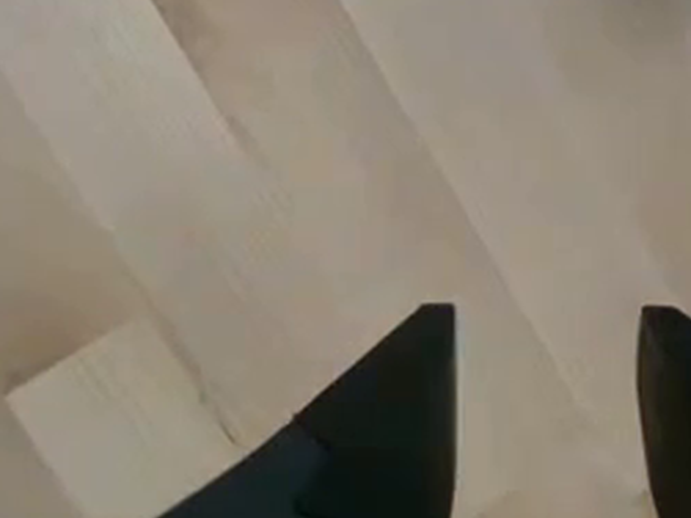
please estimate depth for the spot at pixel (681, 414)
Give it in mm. 85 millimetres
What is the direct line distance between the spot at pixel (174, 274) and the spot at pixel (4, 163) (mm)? 56 millimetres
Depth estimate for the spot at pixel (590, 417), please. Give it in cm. 28.4 centimetres
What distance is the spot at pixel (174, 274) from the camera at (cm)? 26.8 centimetres
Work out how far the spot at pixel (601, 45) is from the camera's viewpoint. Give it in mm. 275 millimetres
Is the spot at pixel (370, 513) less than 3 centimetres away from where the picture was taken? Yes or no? no
